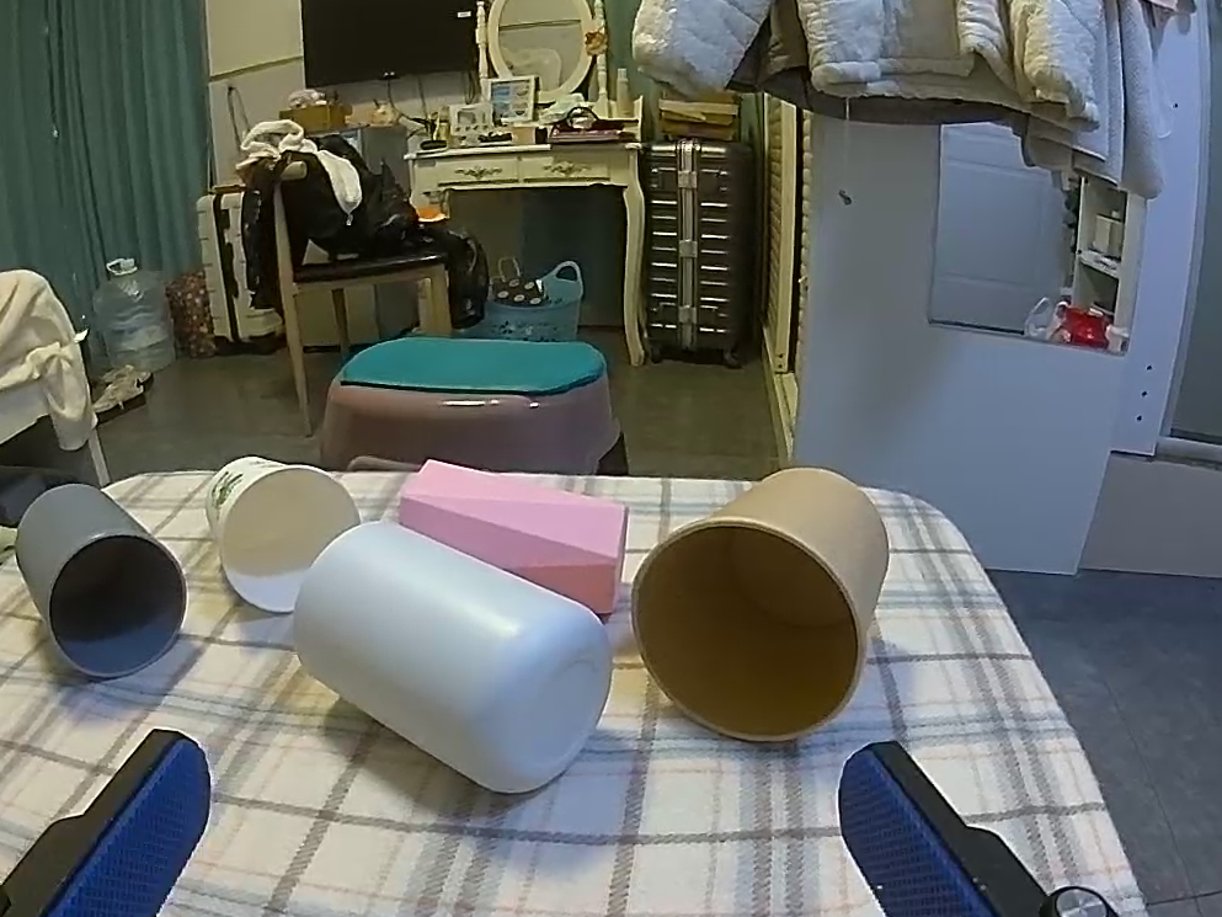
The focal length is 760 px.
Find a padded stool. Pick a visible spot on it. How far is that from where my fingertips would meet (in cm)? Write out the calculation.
Where the fingertips would meet: pixel (533, 730), depth ≈ 12.9 cm
Padded stool: pixel (476, 403), depth ≈ 77.0 cm
Forward = object depth - fingertip depth = 77.0 - 12.9 = 64.1 cm
Right of the fingertips ≈ -5.3 cm
Down from the fingertips ≈ -15.7 cm
Straight-line distance = sqrt(forward^2 + right^2 + down^2) = sqrt(64.1^2 + (-5.3)^2 + (-15.7)^2) = 66.2 cm
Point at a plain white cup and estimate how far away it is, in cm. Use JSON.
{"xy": [490, 670], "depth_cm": 22.4}
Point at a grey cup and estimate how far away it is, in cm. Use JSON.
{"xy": [107, 591], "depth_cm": 36.5}
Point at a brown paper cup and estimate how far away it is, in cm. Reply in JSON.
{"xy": [757, 603], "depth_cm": 32.0}
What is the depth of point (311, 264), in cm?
186.8
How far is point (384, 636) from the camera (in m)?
0.248
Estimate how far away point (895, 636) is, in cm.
31.4
